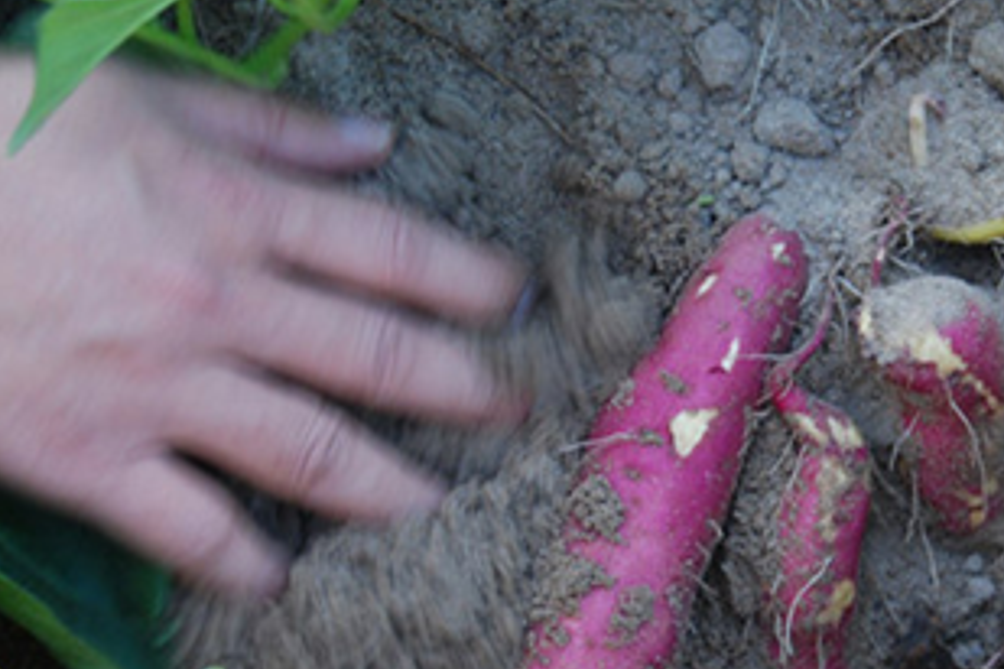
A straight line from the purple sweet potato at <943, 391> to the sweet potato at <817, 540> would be 1.9 inches long.
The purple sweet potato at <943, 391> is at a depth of 24.1 inches.
